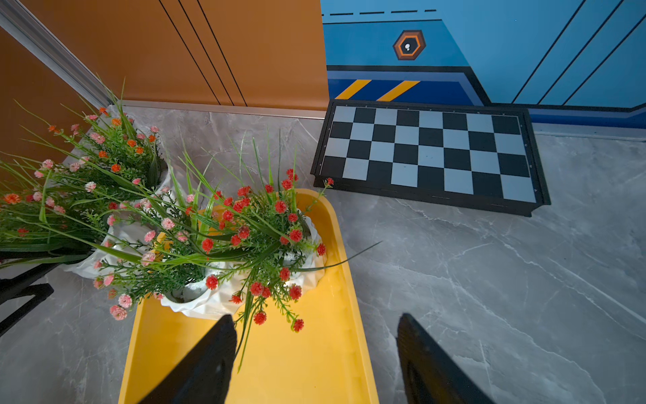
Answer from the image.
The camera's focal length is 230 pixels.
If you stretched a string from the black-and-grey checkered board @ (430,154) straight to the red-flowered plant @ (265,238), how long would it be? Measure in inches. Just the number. 10.9
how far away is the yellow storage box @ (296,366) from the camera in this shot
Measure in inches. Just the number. 10.7
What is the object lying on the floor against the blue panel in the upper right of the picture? It is a black-framed board with a checkered pattern of dark and light squares.
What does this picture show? A gripper's view looks down on a grey marbled floor with a yellow tray, artificial-looking flowering plants in white pots and a checkered board, beside orange and blue panels.
